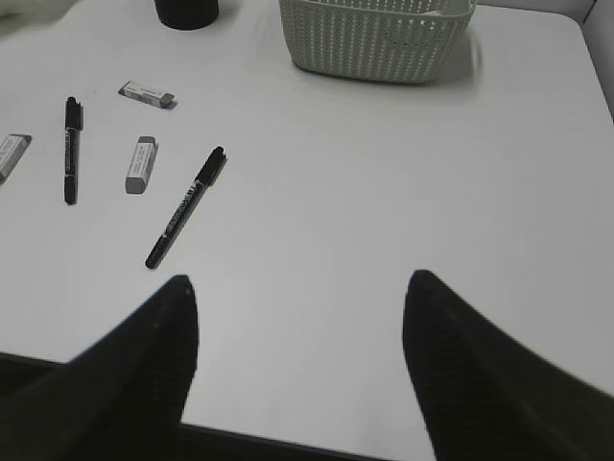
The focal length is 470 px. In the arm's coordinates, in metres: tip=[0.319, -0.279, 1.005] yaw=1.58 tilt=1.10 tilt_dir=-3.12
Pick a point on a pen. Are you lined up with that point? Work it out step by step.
Pen: at (184, 206)
Where the gripper would land, going straight down: below the picture
Error right in the picture: about -0.101 m
Error up in the picture: about 0.201 m
Picture right, in the arm's axes = (cos(yaw), sin(yaw)) = (cos(1.58), sin(1.58)) = (-0.009, 1.000)
Picture up, in the arm's axes = (-sin(yaw), cos(yaw)) = (-1.000, -0.009)
Move = error right * picture right + error up * picture up = -0.101 * (-0.009, 1.000) + 0.201 * (-1.000, -0.009) = (-0.200, -0.103) m
Target = tip + move = (0.319, -0.279) + (-0.200, -0.103) = (0.119, -0.382) m
Length of the move = sqrt((-0.200)^2 + (-0.103)^2) = 0.225 m
Lined up (within 0.02 m)? 0.225 >= 0.02, so no
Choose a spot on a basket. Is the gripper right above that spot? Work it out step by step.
Basket: at (374, 39)
Where the gripper would land, going straight down: below the picture
Error right in the picture: about 0.074 m
Error up in the picture: about 0.376 m
Picture right, in the arm's axes = (cos(yaw), sin(yaw)) = (cos(1.58), sin(1.58)) = (-0.009, 1.000)
Picture up, in the arm's axes = (-sin(yaw), cos(yaw)) = (-1.000, -0.009)
Move = error right * picture right + error up * picture up = 0.074 * (-0.009, 1.000) + 0.376 * (-1.000, -0.009) = (-0.377, 0.071) m
Target = tip + move = (0.319, -0.279) + (-0.377, 0.071) = (-0.058, -0.208) m
Length of the move = sqrt((-0.377)^2 + 0.071^2) = 0.384 m
Lined up (within 0.02 m)? 0.384 >= 0.02, so no
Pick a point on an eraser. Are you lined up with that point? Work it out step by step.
Eraser: at (140, 163)
Where the gripper would land, going straight down: below the picture
Error right in the picture: about -0.146 m
Error up in the picture: about 0.246 m
Picture right, in the arm's axes = (cos(yaw), sin(yaw)) = (cos(1.58), sin(1.58)) = (-0.009, 1.000)
Picture up, in the arm's axes = (-sin(yaw), cos(yaw)) = (-1.000, -0.009)
Move = error right * picture right + error up * picture up = -0.146 * (-0.009, 1.000) + 0.246 * (-1.000, -0.009) = (-0.245, -0.148) m
Target = tip + move = (0.319, -0.279) + (-0.245, -0.148) = (0.074, -0.427) m
Length of the move = sqrt((-0.245)^2 + (-0.148)^2) = 0.286 m
Lined up (within 0.02 m)? 0.286 >= 0.02, so no
